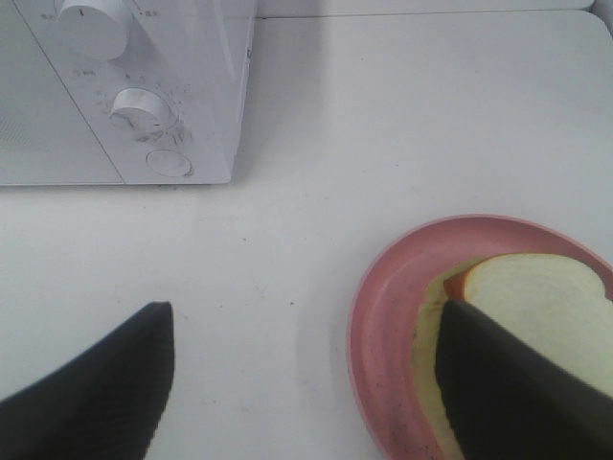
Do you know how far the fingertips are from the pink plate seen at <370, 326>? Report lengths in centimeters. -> 24.1 cm
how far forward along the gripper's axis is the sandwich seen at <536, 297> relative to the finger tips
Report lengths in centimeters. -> 16.5 cm
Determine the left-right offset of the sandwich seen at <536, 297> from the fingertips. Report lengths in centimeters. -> Right: 15.1 cm
